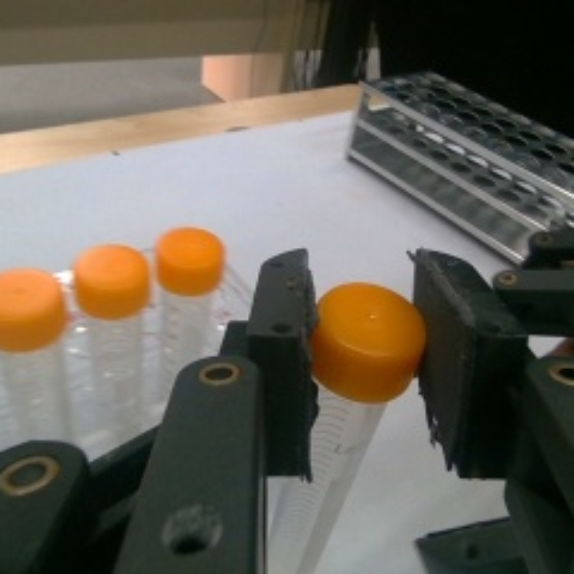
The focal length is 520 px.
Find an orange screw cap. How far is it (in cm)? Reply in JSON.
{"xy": [17, 300], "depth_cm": 12.8}
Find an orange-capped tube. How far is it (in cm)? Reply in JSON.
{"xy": [369, 328], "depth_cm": 9.8}
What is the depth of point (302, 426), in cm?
8.3
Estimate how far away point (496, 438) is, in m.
0.083
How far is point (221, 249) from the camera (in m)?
0.158
